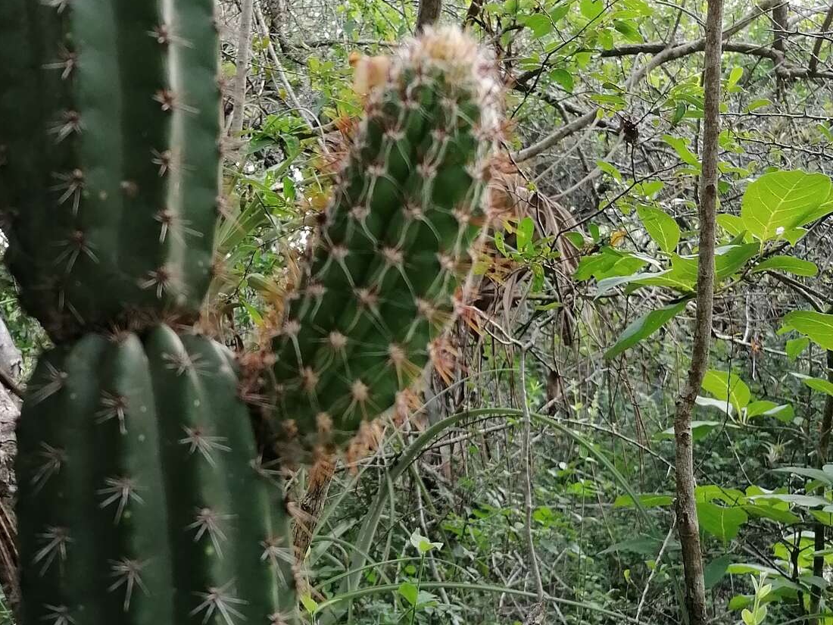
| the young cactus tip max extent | 0.180 meters |
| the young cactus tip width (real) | 0.067 meters |
